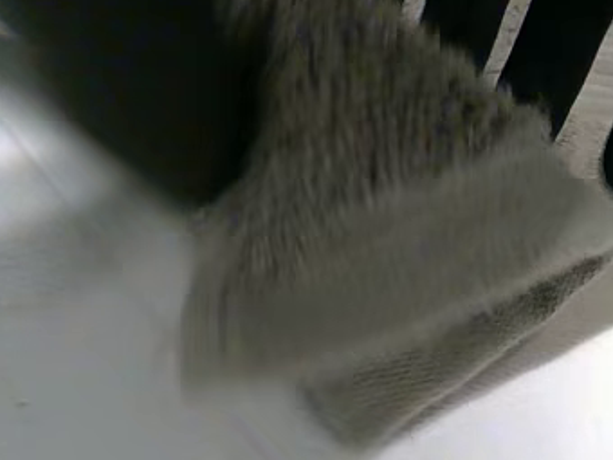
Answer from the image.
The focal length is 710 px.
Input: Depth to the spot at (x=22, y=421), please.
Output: 11.1 cm.
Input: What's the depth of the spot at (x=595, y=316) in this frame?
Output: 18.9 cm.
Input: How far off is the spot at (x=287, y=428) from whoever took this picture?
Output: 12.9 cm.
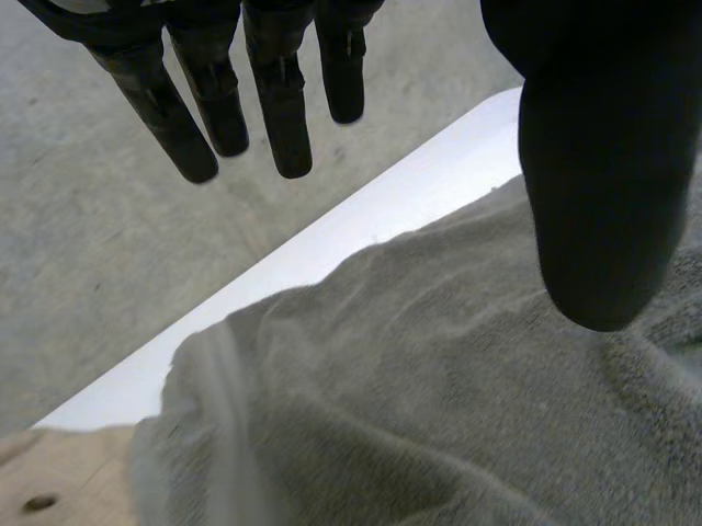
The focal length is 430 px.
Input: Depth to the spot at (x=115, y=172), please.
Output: 50.3 cm.
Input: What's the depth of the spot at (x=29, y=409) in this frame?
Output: 51.5 cm.
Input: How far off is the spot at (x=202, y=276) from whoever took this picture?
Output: 60.1 cm.
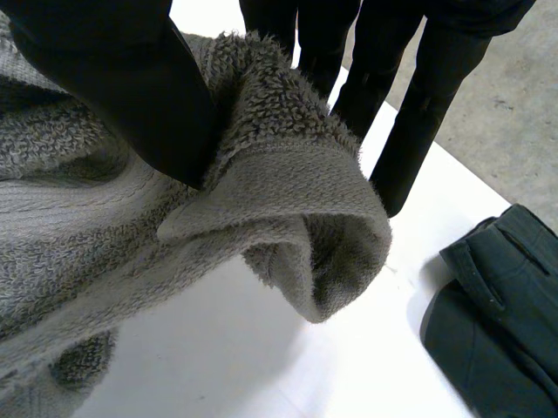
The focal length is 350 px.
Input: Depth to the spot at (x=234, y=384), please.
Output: 17.8 cm.
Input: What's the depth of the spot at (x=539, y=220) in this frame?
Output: 36.2 cm.
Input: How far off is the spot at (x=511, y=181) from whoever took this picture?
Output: 56.2 cm.
